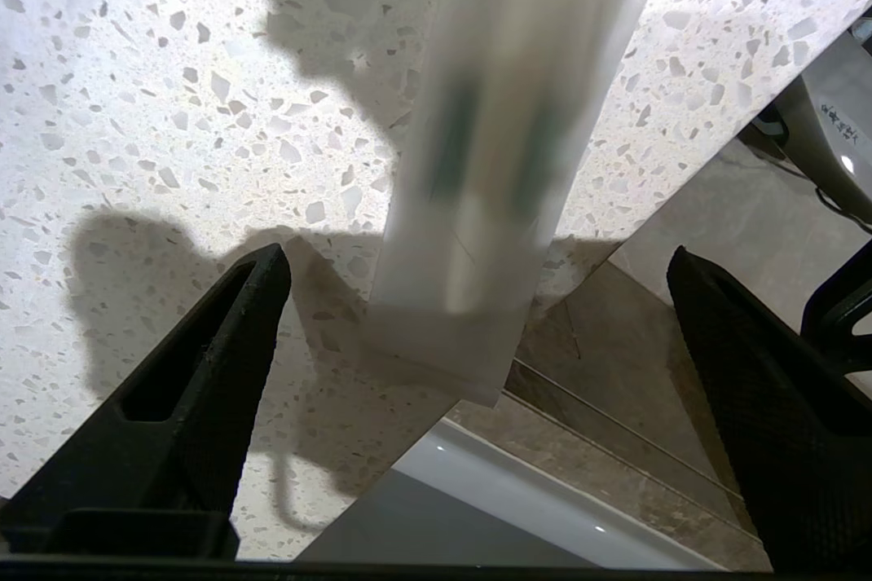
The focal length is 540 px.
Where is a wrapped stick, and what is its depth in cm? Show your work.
Position in the image: (485, 199)
Edges: (404, 144), (564, 204)
Size in pixels = √((564 − 404)² + (204 − 144)²) = 171 px
Actual size ≈ 3.9 cm
Depth = focal length × actual size / size in pixels = 540 × 3.9 / 171 = 12.3 cm
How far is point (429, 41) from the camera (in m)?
0.106
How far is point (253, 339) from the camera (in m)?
0.102
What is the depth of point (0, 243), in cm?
13.6
